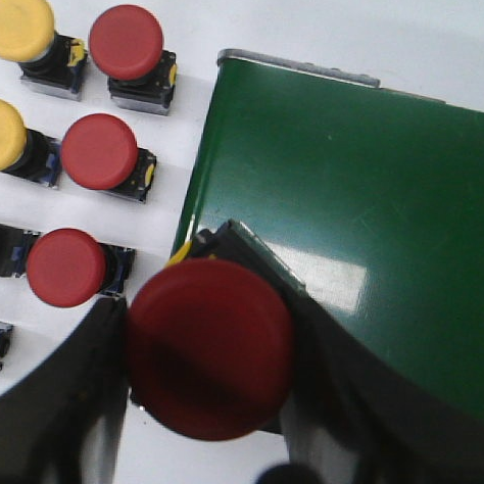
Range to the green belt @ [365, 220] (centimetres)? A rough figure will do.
24 cm
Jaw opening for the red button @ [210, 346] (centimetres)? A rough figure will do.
4 cm
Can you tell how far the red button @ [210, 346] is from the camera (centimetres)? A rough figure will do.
11 cm
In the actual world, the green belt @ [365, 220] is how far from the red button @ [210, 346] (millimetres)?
158 mm
